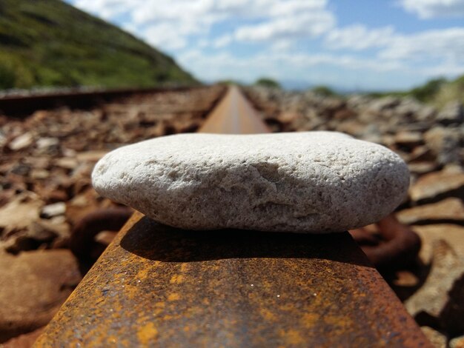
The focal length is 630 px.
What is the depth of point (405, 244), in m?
0.54
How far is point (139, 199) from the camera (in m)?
0.49
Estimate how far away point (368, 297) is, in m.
0.47
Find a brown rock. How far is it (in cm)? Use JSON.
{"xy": [436, 287], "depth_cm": 53.6}
